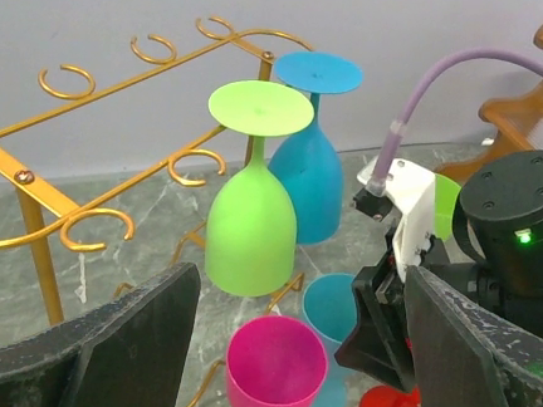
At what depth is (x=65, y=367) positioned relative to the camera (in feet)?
0.267

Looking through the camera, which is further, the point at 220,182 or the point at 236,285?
the point at 220,182

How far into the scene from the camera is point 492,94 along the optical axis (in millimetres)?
948

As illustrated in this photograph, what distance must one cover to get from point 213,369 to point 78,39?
44.3 cm

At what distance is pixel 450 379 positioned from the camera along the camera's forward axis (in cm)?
9.6

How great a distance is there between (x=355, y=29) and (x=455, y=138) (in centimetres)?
38.9

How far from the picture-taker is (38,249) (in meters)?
0.310

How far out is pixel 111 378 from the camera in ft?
0.310

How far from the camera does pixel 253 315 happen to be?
62.3 centimetres

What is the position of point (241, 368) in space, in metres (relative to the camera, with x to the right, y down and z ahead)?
(-0.026, 0.148, 0.441)

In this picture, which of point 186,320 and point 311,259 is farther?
point 311,259

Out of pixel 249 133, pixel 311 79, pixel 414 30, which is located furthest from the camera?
pixel 414 30

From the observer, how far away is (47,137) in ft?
2.412

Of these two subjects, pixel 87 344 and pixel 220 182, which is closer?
pixel 87 344

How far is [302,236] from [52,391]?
40.5 centimetres

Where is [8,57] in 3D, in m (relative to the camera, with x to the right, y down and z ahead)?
(-0.323, -0.180, 0.641)

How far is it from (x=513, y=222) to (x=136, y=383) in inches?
7.63

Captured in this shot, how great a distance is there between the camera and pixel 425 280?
0.128m

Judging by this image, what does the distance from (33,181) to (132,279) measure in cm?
38.4

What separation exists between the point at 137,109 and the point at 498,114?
0.570 metres

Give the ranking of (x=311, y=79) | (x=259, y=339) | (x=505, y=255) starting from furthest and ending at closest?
1. (x=259, y=339)
2. (x=311, y=79)
3. (x=505, y=255)

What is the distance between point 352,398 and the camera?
21.78 inches

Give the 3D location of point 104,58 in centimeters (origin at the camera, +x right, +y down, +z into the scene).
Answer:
(-21.9, -19.2, 67.8)
